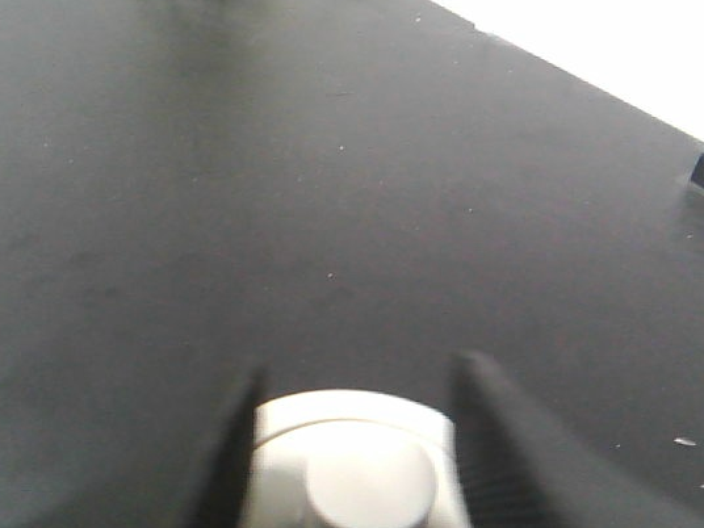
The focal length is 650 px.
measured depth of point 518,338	355 mm
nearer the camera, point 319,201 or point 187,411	point 187,411
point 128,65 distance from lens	602 mm
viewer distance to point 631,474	282 mm
